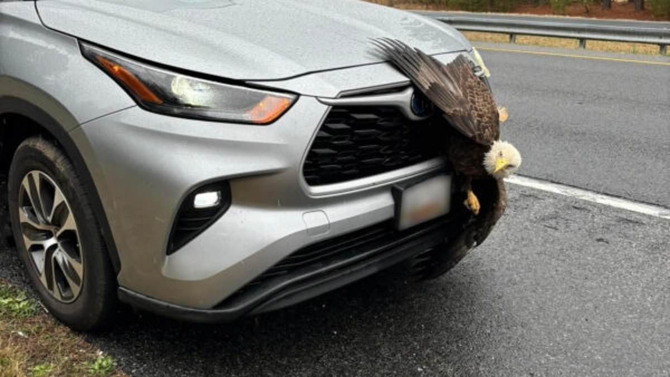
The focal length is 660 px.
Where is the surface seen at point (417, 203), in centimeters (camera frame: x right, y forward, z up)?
(32, 251, -6)

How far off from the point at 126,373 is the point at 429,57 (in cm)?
168

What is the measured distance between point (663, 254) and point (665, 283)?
0.35 metres

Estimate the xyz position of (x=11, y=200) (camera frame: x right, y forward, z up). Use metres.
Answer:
(-1.40, 2.84, -0.05)

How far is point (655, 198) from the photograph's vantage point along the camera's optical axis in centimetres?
441

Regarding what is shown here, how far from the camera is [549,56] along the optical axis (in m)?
12.0

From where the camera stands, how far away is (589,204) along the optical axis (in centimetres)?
431

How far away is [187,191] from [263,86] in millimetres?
434

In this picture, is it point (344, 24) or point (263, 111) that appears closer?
point (263, 111)

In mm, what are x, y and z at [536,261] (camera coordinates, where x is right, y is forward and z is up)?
(1073, 3508, -390)

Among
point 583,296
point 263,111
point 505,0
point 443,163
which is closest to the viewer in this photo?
point 263,111

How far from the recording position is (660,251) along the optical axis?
3631mm

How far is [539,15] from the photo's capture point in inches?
1184

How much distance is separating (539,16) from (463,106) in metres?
28.9

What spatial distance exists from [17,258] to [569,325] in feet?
8.87

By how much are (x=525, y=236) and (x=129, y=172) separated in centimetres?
246

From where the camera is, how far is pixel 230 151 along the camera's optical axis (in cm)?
212

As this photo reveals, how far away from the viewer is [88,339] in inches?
105

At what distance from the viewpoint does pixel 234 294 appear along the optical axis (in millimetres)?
2209

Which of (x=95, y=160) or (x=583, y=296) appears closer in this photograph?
(x=95, y=160)

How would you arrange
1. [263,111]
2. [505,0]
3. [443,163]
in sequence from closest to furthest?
[263,111], [443,163], [505,0]

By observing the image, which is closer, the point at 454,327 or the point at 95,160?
the point at 95,160

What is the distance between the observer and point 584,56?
11.8 m
